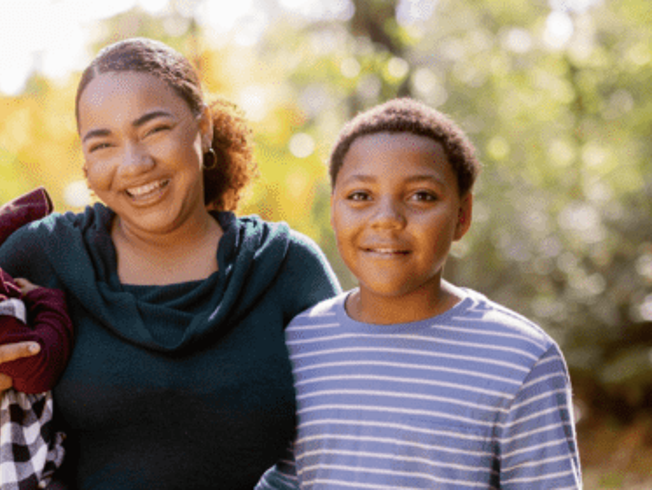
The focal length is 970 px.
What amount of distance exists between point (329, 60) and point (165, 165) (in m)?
5.51

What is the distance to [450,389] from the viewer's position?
2090 mm

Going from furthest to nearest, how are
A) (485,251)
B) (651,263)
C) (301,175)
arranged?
(485,251), (651,263), (301,175)

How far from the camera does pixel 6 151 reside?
29.9 feet

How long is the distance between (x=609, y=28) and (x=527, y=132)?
215 centimetres

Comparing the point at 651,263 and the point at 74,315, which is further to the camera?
the point at 651,263

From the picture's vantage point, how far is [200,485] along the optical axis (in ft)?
7.32

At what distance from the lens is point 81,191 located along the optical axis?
24.4 feet

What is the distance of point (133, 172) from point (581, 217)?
742 cm

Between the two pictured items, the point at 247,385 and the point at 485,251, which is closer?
the point at 247,385

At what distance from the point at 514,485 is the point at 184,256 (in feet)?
3.16

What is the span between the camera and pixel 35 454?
217 centimetres

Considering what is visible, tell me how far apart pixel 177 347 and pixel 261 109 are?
4857 mm

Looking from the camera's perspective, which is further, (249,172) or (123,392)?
(249,172)

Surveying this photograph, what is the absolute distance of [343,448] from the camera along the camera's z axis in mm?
2149

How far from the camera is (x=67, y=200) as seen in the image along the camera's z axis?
7.37m

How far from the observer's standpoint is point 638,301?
25.1 feet

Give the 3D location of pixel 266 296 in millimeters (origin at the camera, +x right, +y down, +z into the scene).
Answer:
(-149, 128, 2414)

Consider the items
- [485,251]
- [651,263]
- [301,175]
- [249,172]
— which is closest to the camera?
[249,172]

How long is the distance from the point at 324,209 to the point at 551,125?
41.4ft

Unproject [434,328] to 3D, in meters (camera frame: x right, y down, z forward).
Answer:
(0.24, 0.18, 2.18)

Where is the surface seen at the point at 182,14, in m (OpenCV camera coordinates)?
(-1.10, -1.77, 7.41)

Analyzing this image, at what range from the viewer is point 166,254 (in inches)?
95.8
